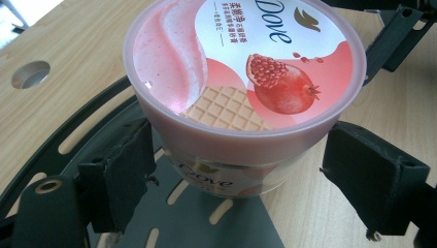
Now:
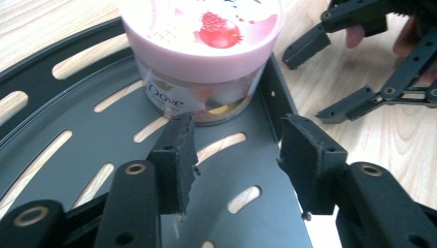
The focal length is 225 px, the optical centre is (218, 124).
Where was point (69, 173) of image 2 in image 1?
hidden
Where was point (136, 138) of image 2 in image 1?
hidden
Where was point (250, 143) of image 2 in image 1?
hidden
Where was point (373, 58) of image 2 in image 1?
hidden
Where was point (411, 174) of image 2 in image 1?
hidden
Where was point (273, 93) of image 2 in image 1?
hidden
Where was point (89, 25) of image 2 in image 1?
[82, 97]
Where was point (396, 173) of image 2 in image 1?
hidden
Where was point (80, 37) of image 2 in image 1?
[76, 117]
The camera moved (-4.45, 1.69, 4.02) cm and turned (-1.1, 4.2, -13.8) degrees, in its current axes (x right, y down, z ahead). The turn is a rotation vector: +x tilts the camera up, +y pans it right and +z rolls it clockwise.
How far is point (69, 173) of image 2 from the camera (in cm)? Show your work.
Match in image 1: hidden, so can't triangulate
Estimated depth ~ 14.3 cm
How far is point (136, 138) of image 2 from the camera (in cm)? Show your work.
Match in image 1: hidden, so can't triangulate
Estimated depth ~ 15.9 cm
